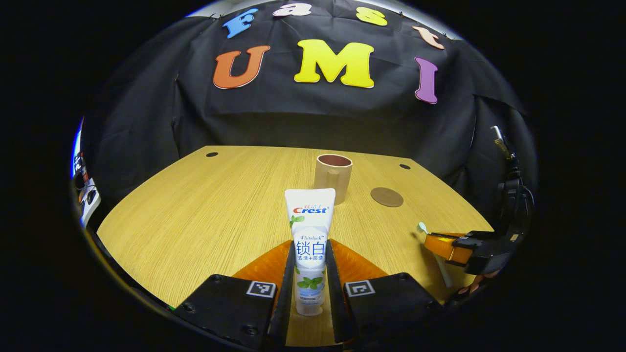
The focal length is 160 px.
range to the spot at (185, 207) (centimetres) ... 27
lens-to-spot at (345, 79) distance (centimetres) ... 54
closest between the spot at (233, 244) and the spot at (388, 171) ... spot at (233, 244)
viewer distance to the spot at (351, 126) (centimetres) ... 64
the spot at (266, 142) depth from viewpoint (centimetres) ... 66
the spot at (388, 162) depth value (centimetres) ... 62
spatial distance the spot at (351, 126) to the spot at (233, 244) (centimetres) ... 65
